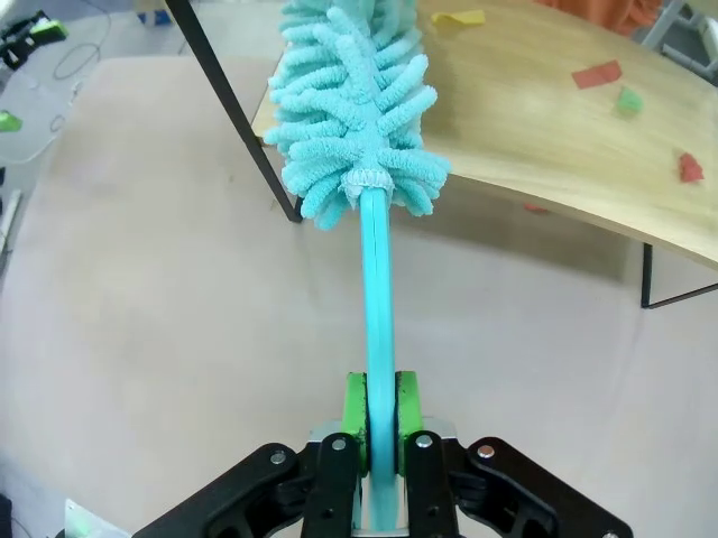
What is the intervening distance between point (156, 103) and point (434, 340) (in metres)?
0.446

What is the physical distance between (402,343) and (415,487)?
11.63 inches

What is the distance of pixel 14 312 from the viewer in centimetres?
40.2

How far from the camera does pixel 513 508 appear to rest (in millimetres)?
84

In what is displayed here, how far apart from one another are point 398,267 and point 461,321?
0.264 ft

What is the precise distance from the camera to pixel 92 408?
14.78 inches

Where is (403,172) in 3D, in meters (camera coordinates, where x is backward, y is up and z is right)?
(-0.133, 0.036, 0.016)

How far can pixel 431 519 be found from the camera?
0.243 ft

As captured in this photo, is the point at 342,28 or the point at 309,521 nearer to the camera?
the point at 309,521

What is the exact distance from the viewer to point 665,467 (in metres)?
0.333

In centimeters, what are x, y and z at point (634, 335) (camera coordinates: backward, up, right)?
(-36.7, -6.2, 30.4)

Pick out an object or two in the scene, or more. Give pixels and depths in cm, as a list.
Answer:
- teal chenille duster (356, 101): 12.8 cm

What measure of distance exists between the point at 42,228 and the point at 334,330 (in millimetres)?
420

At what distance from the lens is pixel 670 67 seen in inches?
10.01

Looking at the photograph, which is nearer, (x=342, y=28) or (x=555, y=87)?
(x=342, y=28)

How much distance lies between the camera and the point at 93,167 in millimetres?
434

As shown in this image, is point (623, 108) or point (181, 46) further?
point (181, 46)

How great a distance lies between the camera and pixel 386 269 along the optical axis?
12.9 centimetres
